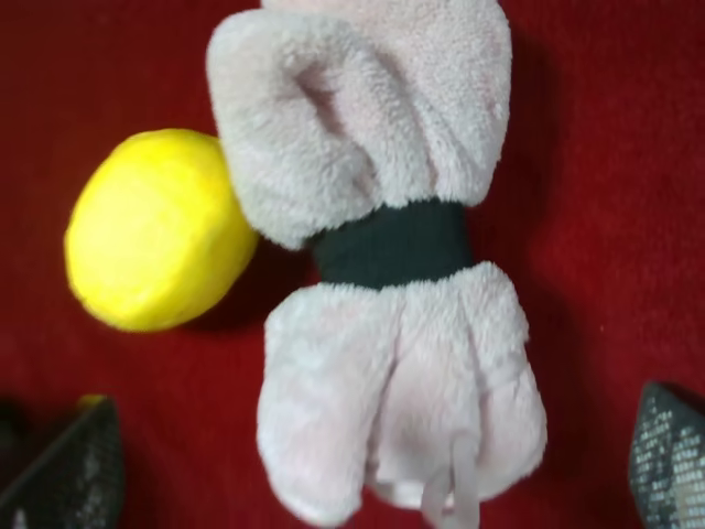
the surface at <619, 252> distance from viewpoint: 27.7 cm
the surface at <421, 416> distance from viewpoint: 19.8 cm
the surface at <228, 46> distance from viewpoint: 18.8 cm
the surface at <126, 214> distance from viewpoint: 22.6 cm
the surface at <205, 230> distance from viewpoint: 22.7 cm
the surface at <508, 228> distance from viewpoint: 27.8 cm
